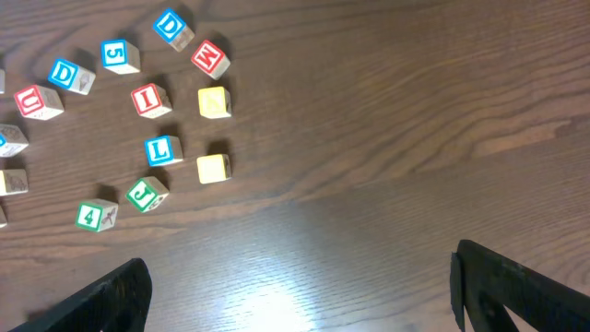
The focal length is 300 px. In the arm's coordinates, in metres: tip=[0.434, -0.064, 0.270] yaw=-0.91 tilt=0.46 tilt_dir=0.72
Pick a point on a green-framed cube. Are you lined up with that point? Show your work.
Green-framed cube: pixel (146, 195)
Going straight down, the gripper lands at: (300, 200)
Error right in the picture: about -0.181 m
Error up in the picture: about 0.007 m
Picture right, in the arm's axes = (cos(yaw), sin(yaw)) = (cos(-0.91), sin(-0.91)) = (0.614, -0.790)
Picture up, in the arm's axes = (-sin(yaw), cos(yaw)) = (0.790, 0.614)
Move = error right * picture right + error up * picture up = -0.181 * (0.614, -0.790) + 0.007 * (0.790, 0.614) = (-0.106, 0.147) m
Goal = tip + move = (0.434, -0.064) + (-0.106, 0.147) = (0.328, 0.083) m
Distance to move = sqrt((-0.106)^2 + 0.147^2) = 0.181 m
Lined up (within 0.02 m)? 0.181 >= 0.02, so no
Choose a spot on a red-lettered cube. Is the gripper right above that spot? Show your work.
Red-lettered cube: pixel (40, 105)
Going straight down, the gripper lands at: (300, 200)
Error right in the picture: about -0.311 m
Error up in the picture: about 0.111 m
Picture right, in the arm's axes = (cos(yaw), sin(yaw)) = (cos(-0.91), sin(-0.91)) = (0.614, -0.790)
Picture up, in the arm's axes = (-sin(yaw), cos(yaw)) = (0.790, 0.614)
Move = error right * picture right + error up * picture up = -0.311 * (0.614, -0.790) + 0.111 * (0.790, 0.614) = (-0.103, 0.314) m
Goal = tip + move = (0.434, -0.064) + (-0.103, 0.314) = (0.331, 0.250) m
Distance to move = sqrt((-0.103)^2 + 0.314^2) = 0.330 m
Lined up (within 0.02 m)? 0.330 >= 0.02, so no
